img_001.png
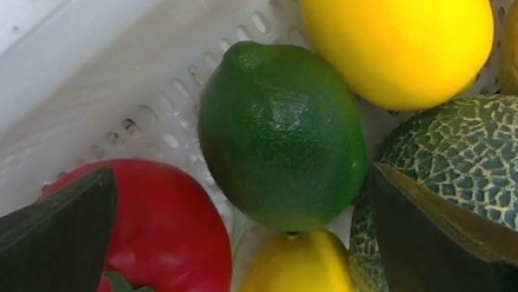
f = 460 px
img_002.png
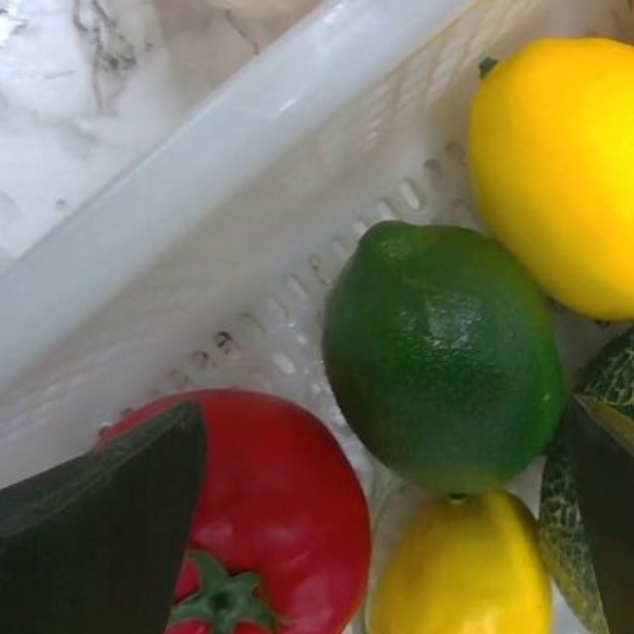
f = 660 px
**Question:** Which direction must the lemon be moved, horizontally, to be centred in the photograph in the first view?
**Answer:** left

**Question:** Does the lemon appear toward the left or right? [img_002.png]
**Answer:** right

